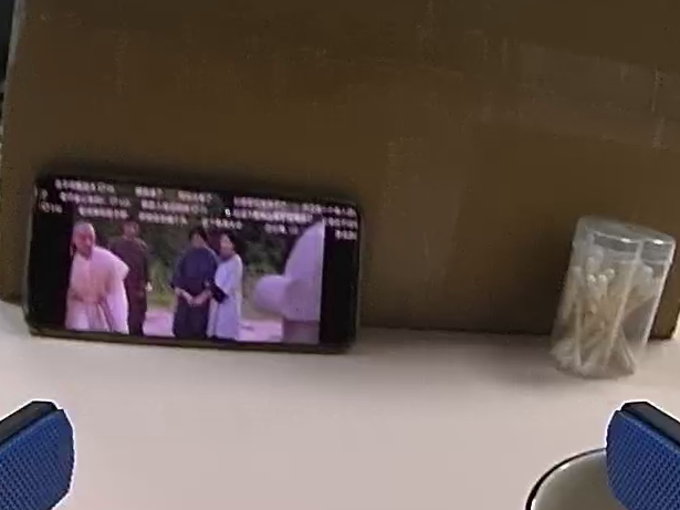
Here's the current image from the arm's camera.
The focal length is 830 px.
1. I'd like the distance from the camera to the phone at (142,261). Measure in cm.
About 38.6 centimeters.
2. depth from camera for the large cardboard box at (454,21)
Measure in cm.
About 42.0 centimeters.
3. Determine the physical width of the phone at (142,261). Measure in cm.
About 7.7 centimeters.
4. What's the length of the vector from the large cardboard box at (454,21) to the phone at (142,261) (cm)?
About 20.0 centimeters.
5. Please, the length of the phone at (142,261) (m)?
About 0.164 meters.
